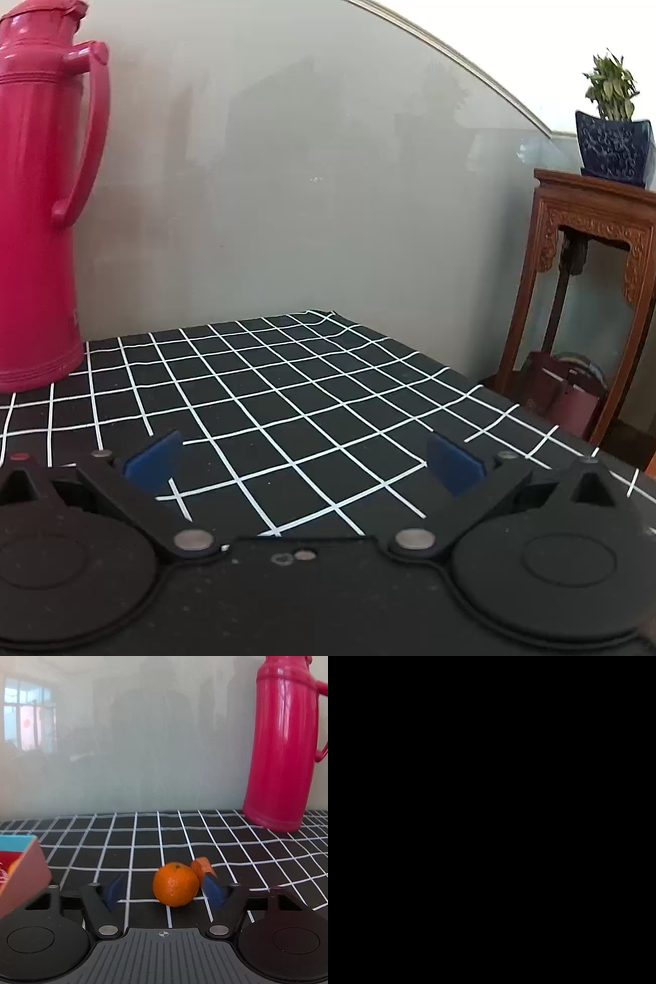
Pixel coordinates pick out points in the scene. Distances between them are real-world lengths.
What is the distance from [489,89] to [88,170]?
34.44 inches

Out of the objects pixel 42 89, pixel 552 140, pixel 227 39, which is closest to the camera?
pixel 42 89

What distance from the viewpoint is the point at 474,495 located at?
68 millimetres

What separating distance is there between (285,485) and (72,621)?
0.631 feet

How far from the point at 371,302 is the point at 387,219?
14.8cm

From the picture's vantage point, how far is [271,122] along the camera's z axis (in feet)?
1.49

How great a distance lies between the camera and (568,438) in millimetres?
270

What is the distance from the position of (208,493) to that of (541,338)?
1.17 metres

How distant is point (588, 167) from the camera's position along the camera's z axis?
2.078 feet

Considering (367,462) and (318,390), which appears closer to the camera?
(367,462)

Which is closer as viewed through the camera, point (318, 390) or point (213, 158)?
point (318, 390)

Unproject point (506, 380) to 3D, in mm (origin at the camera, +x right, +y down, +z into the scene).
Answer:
(432, 122, 825)

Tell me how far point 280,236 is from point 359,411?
303 mm

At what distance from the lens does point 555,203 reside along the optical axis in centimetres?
67.0

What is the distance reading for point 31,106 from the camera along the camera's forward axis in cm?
19.4

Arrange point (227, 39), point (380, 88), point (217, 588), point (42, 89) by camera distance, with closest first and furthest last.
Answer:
1. point (217, 588)
2. point (42, 89)
3. point (227, 39)
4. point (380, 88)

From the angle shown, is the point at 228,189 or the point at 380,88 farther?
the point at 380,88

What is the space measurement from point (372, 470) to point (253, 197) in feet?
1.25

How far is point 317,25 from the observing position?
433 mm

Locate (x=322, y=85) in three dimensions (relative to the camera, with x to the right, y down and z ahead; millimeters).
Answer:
(-3, -365, 477)

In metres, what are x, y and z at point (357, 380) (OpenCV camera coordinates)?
(0.028, 0.051, 0.362)

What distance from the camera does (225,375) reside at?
0.34m

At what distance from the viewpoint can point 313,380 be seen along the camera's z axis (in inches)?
13.77
